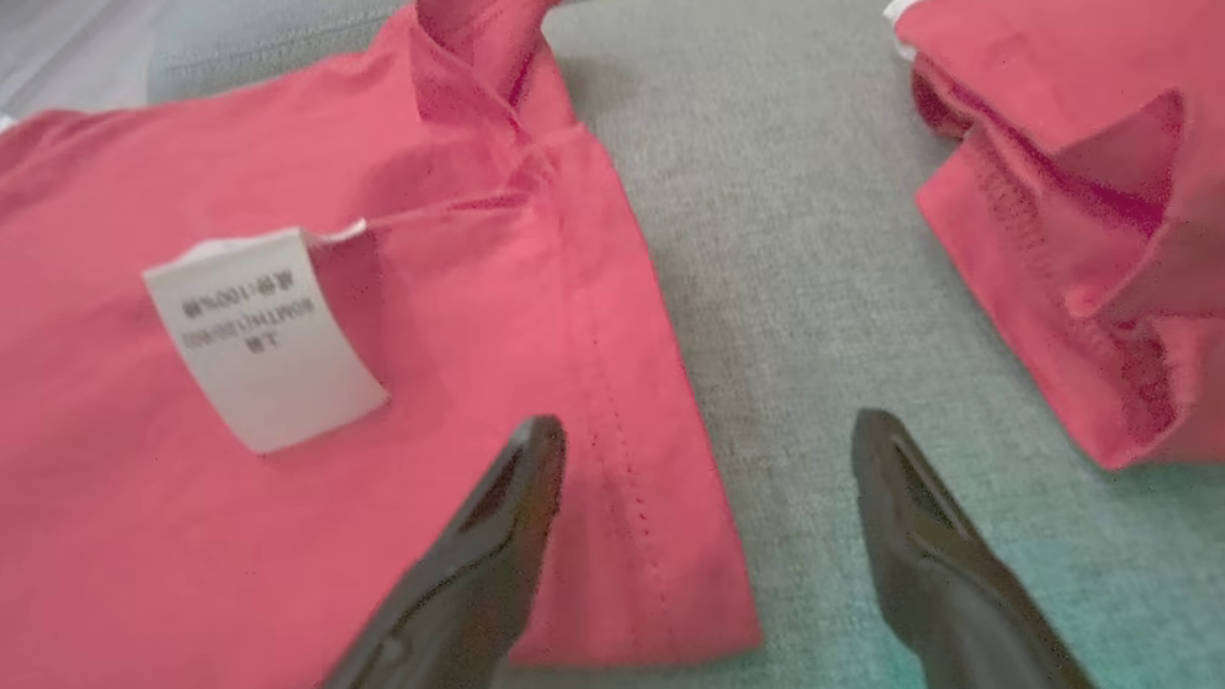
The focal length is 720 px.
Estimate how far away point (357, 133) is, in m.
0.212
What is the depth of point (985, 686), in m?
0.065
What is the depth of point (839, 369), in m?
0.133
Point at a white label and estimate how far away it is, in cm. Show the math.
Pixel: (257, 332)
Edges: (217, 242), (314, 438)
Size in pixels = √((314 − 217)² + (438 − 242)²) = 219 px
Physical size ≈ 3.7 cm
Depth = focal length × physical size ÷ size in pixels = 720 × 3.7 ÷ 219 = 12.2 cm
